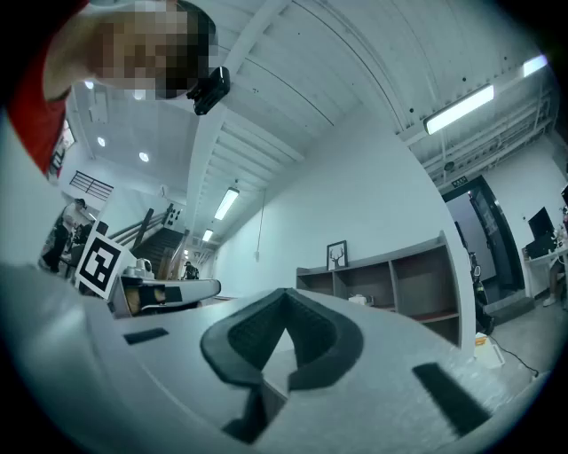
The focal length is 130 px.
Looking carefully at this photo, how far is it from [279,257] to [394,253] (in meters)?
1.087

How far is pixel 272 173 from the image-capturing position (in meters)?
2.189

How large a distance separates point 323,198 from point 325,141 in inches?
31.60

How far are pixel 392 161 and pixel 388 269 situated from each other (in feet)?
2.246

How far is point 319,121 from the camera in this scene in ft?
4.441

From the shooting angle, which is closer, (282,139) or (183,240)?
(282,139)

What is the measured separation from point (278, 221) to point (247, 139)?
4.000 ft

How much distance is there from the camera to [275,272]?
4.574 ft

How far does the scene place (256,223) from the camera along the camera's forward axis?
227.4 cm

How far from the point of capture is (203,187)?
8.195ft

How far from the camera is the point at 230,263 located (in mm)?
2927

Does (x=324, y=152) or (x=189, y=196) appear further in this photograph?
(x=189, y=196)

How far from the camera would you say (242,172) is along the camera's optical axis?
2.183 meters

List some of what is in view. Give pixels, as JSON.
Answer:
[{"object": "pack", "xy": [358, 300]}]

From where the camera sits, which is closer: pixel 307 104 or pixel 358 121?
pixel 358 121

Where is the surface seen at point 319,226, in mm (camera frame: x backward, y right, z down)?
(-1091, 289, 19)

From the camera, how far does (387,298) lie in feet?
1.726

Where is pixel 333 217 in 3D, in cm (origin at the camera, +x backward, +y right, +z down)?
(-100.5, 37.4, -5.1)
